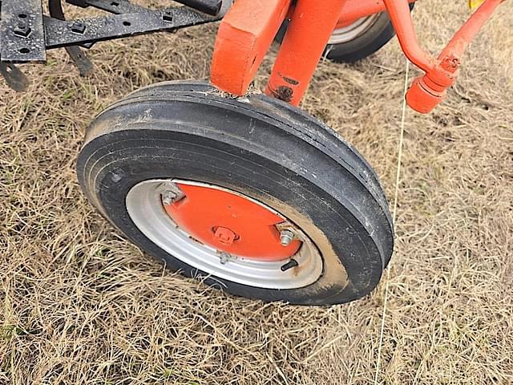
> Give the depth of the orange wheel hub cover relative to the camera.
1.83 meters
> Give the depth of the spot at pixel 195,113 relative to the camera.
1.54 meters
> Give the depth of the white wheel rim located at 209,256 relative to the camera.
1.98 meters
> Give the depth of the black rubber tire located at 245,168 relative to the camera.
1.55 meters
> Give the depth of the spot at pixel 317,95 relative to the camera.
2.49 meters
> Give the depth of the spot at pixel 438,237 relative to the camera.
2.25 meters
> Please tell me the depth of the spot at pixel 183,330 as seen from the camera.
1.98 meters
